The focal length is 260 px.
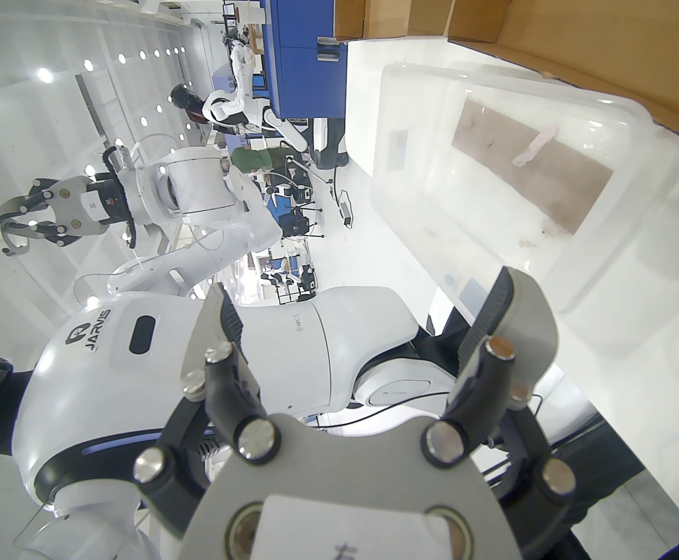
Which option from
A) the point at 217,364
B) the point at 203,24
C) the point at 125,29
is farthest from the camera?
the point at 203,24

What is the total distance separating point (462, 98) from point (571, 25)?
13.8cm

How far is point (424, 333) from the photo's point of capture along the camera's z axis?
1.825 feet

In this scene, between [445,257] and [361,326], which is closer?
[445,257]

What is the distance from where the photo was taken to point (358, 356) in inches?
17.80

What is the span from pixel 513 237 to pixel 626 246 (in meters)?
0.104

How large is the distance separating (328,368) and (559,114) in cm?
44.7

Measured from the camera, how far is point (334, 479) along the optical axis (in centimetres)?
5.1

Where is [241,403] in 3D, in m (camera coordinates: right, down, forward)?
(-0.031, 0.038, 0.069)

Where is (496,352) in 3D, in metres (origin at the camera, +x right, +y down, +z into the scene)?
(0.044, 0.025, 0.077)

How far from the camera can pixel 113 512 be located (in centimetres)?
24.9

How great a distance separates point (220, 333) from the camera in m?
0.091

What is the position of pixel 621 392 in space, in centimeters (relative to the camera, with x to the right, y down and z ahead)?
(24.4, 11.3, 21.7)

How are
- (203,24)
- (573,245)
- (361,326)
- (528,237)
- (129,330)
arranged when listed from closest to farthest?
(573,245) → (528,237) → (129,330) → (361,326) → (203,24)

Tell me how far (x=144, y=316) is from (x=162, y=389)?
0.124m

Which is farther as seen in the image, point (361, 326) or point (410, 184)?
point (361, 326)

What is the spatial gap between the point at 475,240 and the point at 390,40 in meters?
0.400

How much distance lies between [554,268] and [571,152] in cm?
11.1

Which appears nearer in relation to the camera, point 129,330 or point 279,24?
point 129,330

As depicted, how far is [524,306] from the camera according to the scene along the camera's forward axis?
0.279 ft

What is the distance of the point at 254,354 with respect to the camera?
41.4cm

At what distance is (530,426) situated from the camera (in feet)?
0.238

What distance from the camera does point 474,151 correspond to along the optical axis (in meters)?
0.324
